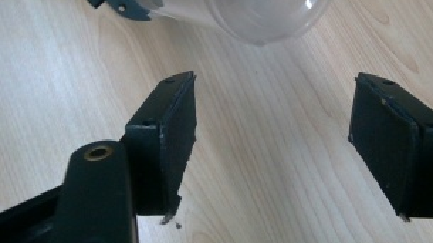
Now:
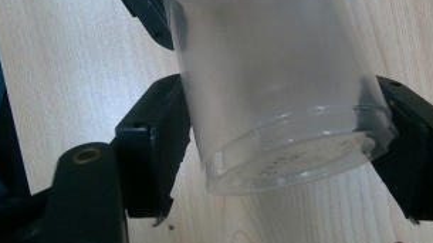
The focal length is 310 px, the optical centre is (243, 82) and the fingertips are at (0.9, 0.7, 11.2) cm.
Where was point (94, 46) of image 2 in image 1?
[38, 127]
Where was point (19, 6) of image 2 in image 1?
out of view
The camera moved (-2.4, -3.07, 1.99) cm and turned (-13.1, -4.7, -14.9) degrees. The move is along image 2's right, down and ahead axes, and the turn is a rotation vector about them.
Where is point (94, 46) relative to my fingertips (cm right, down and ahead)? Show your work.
Same point in image 1: (38, 127)
Lens distortion: small
With the camera's turn undone = (38, 127) rotated by (13.1, 4.7, 14.9) degrees = (75, 7)
Shift in y = 7 - 46 = -39 px
Pixels from centre = 7 - 82 = -75 px
Depth = (focal length * move down - pixels from centre * move ahead) / shift = (310 * (-3.07) - (-75) * 1.99) / (-39) = (-951.7 - (-149.25)) / (-39) = -802.45 / (-39) = 20.6 cm
Right of the camera = (x - centre x) * depth / focal length = (94 - 243) * 20.6 / 310 = -9.9 cm
Down from the camera = (y - centre y) * depth / focal length = (46 - 82) * 20.6 / 310 = -2.4 cm
From the fingertips = (right, down, depth) - fingertips = (-9.9, -2.4, 20.6) - (0.9, 0.7, 11.2) = (-10.8, -3.1, 9.4) cm
Is that point where the fingertips would close? no
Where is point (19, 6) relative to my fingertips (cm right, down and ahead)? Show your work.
Same point in image 1: out of view, so can't triangulate
Depth ~ 19.6 cm
Right of the camera ~ -14.4 cm
Down from the camera ~ -4.8 cm
From the fingertips = (right, down, depth) - fingertips = (-14.4, -4.8, 19.6) - (0.9, 0.7, 11.2) = (-15.3, -5.5, 8.4) cm
Is that point where the fingertips would close? no
